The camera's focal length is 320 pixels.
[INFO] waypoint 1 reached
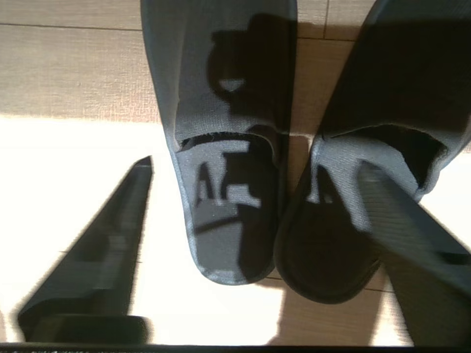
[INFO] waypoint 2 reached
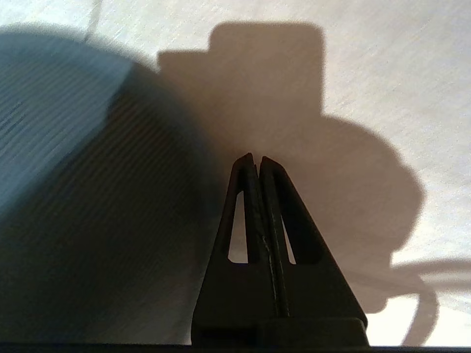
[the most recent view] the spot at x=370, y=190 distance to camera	119 mm.
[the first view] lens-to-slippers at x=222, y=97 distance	218 mm.
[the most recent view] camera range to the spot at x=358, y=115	114 mm.
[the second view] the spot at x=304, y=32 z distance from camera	109 mm.
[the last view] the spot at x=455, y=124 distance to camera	116 mm.
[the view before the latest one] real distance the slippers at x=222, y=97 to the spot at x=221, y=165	48 mm.
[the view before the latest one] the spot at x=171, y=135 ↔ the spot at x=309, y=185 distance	107 mm.
